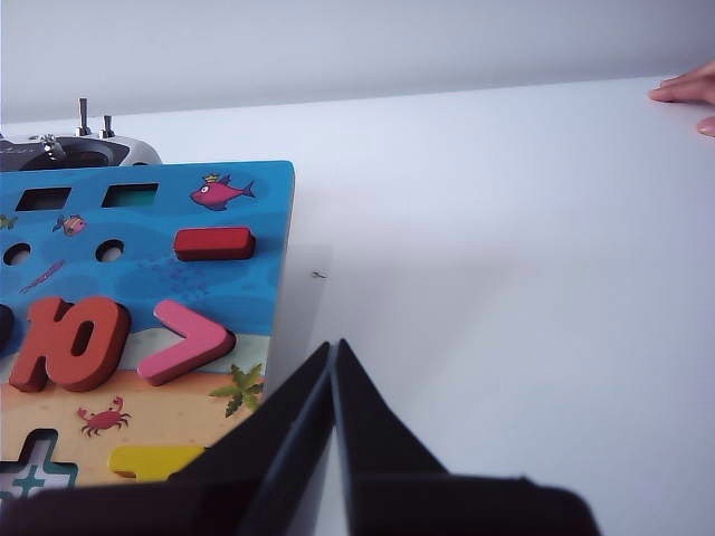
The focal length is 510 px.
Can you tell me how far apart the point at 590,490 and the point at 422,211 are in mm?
185

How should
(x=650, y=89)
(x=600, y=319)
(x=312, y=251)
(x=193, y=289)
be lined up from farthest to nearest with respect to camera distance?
(x=650, y=89)
(x=312, y=251)
(x=600, y=319)
(x=193, y=289)

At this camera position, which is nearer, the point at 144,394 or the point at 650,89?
the point at 144,394

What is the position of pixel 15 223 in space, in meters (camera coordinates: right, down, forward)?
(-0.160, -0.019, 0.233)

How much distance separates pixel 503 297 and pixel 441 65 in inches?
12.62

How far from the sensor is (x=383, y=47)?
48.4 centimetres

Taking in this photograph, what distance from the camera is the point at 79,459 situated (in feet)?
0.562

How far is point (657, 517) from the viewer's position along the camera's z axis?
0.553ft

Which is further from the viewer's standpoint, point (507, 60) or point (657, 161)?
point (507, 60)

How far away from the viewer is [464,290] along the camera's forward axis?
0.257 meters

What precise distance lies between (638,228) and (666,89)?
20.3 centimetres

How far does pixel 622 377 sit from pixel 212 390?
16.3 cm

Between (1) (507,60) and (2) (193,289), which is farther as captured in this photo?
(1) (507,60)

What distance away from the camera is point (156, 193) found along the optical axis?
0.236m

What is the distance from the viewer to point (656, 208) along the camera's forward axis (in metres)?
0.302

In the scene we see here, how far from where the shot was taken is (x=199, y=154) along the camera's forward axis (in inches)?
16.53

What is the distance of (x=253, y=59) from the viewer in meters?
0.494

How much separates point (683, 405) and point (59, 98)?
1.931 ft

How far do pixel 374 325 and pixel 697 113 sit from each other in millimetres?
337

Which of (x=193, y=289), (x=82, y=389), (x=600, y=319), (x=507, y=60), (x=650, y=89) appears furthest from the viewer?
(x=507, y=60)

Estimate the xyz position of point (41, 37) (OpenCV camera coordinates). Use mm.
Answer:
(-308, -219, 485)

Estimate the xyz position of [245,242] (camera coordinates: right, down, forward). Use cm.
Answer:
(-4.8, -1.0, 20.7)

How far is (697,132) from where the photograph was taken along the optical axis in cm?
37.6
